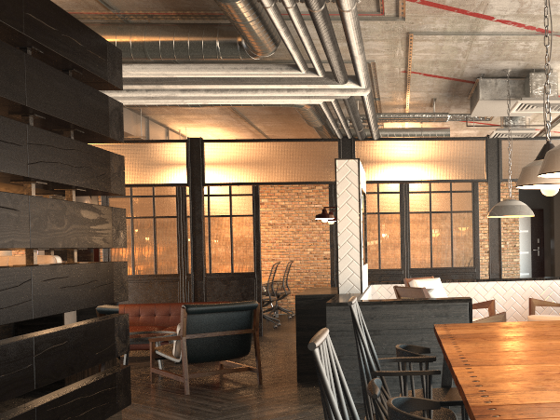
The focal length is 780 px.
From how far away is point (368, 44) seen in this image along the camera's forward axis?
23.4 ft

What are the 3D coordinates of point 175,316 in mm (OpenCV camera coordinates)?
(-1220, 1312, 10013)

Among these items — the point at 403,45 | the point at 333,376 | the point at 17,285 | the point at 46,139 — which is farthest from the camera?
the point at 403,45

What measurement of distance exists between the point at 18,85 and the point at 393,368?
333 centimetres

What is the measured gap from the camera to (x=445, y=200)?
11.3 meters

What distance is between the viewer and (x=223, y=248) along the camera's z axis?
11.8 meters

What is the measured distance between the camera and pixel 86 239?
5.42 metres

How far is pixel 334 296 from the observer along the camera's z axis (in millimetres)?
7445

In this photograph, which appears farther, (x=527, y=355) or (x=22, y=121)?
(x=22, y=121)

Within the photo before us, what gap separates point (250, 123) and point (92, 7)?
17.8ft

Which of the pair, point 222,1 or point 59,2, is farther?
point 59,2

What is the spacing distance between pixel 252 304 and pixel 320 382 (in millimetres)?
5488

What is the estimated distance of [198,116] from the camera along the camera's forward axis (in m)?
11.3

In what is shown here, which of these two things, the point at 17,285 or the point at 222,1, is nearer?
the point at 17,285

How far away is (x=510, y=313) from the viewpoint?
936cm

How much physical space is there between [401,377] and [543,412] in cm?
200

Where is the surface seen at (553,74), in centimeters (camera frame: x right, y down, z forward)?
(281, -143, 778)

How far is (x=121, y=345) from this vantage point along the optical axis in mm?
5955

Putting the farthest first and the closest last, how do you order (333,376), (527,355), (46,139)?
(46,139)
(527,355)
(333,376)

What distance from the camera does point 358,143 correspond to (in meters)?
10.5

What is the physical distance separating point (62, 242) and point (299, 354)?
3030mm

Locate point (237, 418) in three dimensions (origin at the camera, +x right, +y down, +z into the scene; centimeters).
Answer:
(-30, 157, 597)

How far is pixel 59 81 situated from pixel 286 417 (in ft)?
9.04
